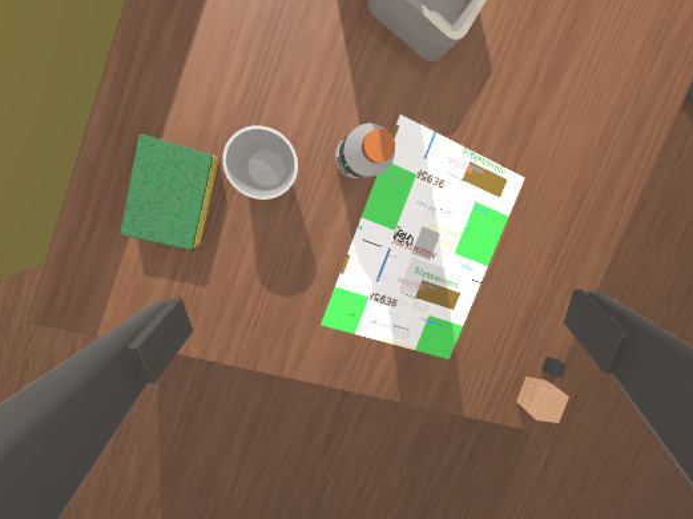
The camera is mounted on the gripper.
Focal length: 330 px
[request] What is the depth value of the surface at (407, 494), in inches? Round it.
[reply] 55 in
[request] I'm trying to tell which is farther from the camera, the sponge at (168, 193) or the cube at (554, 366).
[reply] the cube
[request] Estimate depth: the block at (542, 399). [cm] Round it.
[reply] 49 cm
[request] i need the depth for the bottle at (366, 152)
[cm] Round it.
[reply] 30 cm
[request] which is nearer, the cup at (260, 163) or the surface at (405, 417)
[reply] the cup at (260, 163)
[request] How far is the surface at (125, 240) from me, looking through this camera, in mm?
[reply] 395 mm
